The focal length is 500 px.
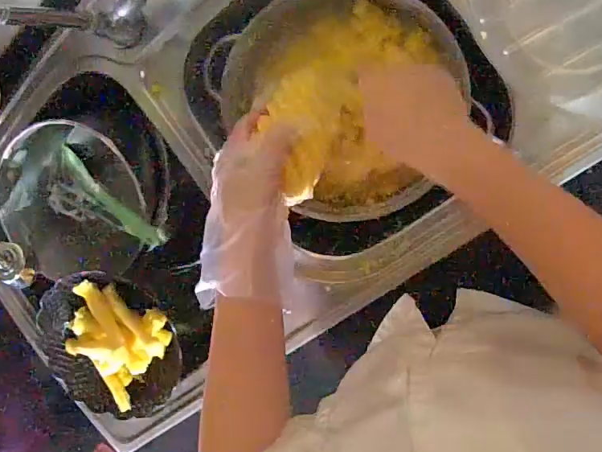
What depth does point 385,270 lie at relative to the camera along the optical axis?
500 mm

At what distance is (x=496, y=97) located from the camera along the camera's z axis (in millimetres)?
453

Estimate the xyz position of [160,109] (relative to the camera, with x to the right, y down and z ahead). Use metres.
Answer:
(-0.155, -0.131, 0.521)

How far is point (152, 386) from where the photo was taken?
0.60 m

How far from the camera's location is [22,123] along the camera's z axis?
55.5cm

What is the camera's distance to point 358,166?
550 mm

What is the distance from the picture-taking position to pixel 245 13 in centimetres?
50.5

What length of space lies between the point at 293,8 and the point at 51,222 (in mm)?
454

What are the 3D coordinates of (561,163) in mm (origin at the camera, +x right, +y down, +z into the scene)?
(241, -68, 420)

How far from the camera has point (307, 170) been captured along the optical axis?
44.9 centimetres

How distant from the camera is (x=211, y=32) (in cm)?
51.1

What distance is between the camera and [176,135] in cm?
52.4

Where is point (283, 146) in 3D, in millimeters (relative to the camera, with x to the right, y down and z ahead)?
(-15, -68, 419)
